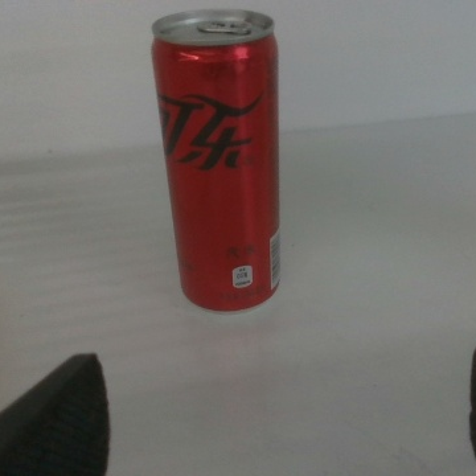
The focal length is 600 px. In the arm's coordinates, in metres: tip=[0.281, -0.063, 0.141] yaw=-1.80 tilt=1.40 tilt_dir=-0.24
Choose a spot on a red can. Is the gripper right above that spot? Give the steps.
Red can: pixel (214, 50)
Spot straight below the gripper: below the image
Offset right in the image ≈ -0.027 m
Offset up in the image ≈ 0.160 m
Image right, in the arm's axes = (cos(yaw), sin(yaw)) = (cos(-1.80), sin(-1.80)) = (-0.227, -0.974)
Image up, in the arm's axes = (-sin(yaw), cos(yaw)) = (0.974, -0.227)
Move = offset right × image right + offset up × image up = -0.027 × (-0.227, -0.974) + 0.160 × (0.974, -0.227) = (0.162, -0.010) m
New position = tip + move = (0.281, -0.063) + (0.162, -0.010) = (0.443, -0.073) m
Length of the move = √(0.162² + (-0.010)²) = 0.162 m
Lined up (within 0.02 m)? 0.162 ≥ 0.02, so no
